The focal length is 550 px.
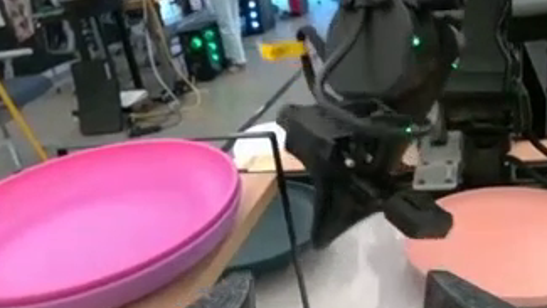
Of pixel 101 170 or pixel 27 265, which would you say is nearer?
pixel 27 265

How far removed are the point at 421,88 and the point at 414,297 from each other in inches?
8.14

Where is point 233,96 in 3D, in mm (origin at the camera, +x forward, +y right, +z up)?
(4159, -296, 417)

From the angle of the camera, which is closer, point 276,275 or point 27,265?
point 27,265

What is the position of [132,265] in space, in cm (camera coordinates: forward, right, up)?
(27.6, -7.2, -5.7)

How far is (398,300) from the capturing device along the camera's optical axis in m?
0.48

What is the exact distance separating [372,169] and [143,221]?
172 mm

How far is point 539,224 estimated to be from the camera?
52.4 cm

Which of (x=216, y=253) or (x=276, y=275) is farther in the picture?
(x=276, y=275)

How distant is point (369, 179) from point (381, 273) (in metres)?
0.14

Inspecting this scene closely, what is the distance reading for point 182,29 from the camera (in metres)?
4.76

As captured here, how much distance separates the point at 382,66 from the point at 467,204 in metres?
0.29

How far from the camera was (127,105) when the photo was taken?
3995 mm

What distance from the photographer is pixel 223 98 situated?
4161mm

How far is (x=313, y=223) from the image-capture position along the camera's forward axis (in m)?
0.46

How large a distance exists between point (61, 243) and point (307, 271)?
26.9 centimetres

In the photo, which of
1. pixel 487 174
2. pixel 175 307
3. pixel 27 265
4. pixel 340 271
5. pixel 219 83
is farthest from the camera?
pixel 219 83

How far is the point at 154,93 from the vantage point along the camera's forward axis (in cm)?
440.3

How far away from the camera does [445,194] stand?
0.63 m

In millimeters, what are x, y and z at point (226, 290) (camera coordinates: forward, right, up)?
(95, -8, -24)

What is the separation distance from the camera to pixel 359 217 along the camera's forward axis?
43.9cm

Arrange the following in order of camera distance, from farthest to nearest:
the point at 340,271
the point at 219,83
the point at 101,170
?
the point at 219,83, the point at 340,271, the point at 101,170

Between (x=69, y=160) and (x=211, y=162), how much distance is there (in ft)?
0.37
